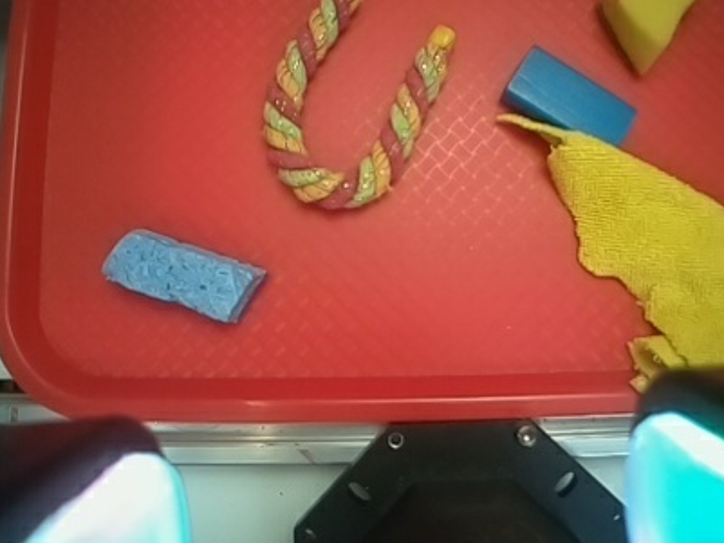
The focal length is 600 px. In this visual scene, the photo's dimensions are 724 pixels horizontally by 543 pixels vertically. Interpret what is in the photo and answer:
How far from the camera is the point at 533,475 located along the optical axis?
25.5 centimetres

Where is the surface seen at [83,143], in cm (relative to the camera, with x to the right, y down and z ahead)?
(-14.0, -6.4, 30.1)

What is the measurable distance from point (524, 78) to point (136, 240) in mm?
196

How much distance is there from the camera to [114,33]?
30.1 cm

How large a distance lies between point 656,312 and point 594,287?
3.1 cm

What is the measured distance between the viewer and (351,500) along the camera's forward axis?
266 millimetres

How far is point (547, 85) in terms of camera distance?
27.3 centimetres

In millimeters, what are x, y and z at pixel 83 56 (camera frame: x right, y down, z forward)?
(-143, -109, 302)

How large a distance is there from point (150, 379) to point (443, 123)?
0.616 feet

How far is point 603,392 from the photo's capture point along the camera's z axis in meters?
0.27

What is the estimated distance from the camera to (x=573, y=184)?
0.28m

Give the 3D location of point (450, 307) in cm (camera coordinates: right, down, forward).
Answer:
(4.2, 1.8, 28.7)

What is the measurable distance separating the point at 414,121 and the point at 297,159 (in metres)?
0.06

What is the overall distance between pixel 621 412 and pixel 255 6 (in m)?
0.27

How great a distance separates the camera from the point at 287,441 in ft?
0.95

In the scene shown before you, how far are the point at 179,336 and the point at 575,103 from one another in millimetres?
221

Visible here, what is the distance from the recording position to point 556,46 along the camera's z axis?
284 millimetres

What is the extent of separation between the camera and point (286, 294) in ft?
0.96
